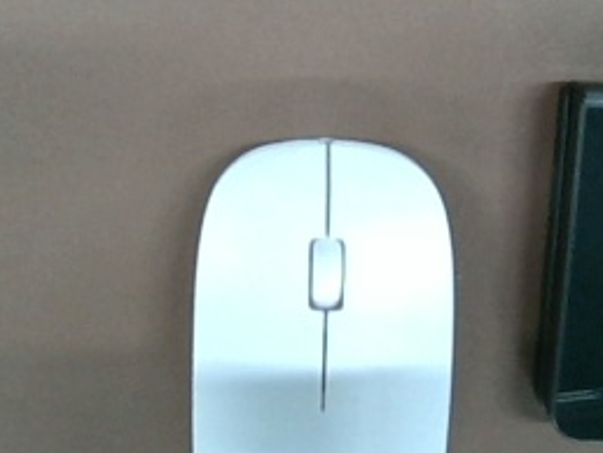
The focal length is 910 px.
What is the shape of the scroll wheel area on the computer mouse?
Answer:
A rounded rectangle
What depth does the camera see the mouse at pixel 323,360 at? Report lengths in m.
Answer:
~0.197 meters.
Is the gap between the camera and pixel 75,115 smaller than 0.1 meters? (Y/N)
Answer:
N.
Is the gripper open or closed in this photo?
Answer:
This cannot be determined, as no gripper is clearly visible in the photo.
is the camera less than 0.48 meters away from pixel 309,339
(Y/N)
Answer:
Y.
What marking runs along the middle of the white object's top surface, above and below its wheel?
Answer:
A thin dark line
